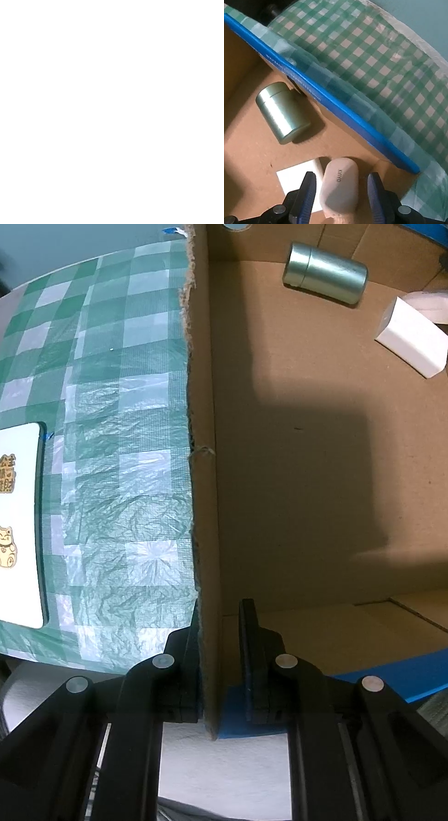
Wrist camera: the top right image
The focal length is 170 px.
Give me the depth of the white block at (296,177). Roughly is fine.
Approximately 17 cm
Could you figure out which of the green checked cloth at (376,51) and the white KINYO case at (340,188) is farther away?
The green checked cloth
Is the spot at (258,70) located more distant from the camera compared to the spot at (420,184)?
Yes
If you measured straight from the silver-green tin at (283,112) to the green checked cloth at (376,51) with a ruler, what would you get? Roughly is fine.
Approximately 52 cm
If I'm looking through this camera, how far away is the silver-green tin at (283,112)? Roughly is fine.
Approximately 17 cm
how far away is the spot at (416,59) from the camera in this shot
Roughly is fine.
Approximately 56 cm
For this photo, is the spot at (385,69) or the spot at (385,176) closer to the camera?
The spot at (385,176)
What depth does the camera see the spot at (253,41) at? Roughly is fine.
Approximately 12 cm
